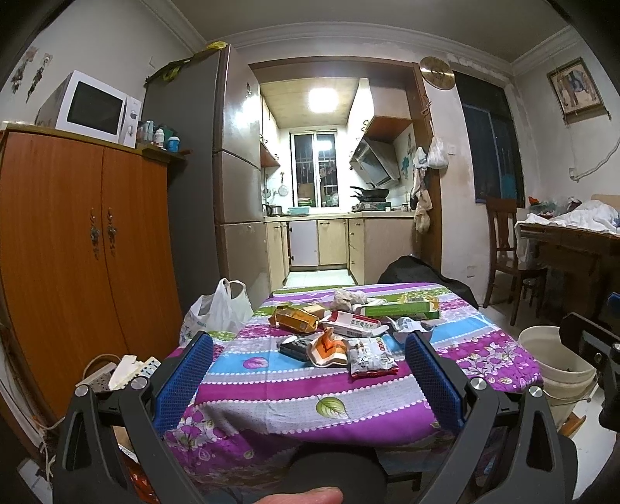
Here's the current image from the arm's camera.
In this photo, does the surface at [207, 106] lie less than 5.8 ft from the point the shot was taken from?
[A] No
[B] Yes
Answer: [B] Yes
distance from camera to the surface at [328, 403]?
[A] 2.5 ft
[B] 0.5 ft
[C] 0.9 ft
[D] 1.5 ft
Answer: [C] 0.9 ft
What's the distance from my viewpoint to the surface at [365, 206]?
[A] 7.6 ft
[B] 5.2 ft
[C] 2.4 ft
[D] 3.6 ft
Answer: [A] 7.6 ft
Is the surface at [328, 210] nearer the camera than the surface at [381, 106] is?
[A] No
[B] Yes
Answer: [A] No
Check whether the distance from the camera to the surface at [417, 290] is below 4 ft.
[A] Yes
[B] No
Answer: [A] Yes
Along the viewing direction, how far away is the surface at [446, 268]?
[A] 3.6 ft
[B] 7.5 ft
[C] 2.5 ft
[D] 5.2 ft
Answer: [D] 5.2 ft
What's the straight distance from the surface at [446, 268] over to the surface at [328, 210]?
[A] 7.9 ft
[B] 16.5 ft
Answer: [A] 7.9 ft
